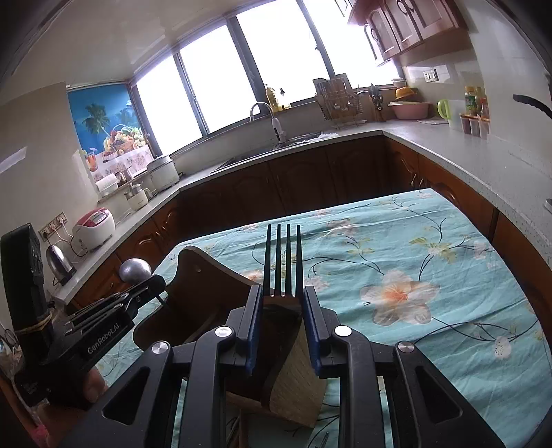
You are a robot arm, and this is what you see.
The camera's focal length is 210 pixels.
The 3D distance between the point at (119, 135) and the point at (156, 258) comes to 1451 mm.
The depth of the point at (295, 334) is 112 mm.
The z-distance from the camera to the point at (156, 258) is 1137 mm.
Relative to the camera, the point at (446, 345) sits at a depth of 158 mm.
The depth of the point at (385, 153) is 1052 mm.
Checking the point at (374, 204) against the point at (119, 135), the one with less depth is the point at (374, 204).
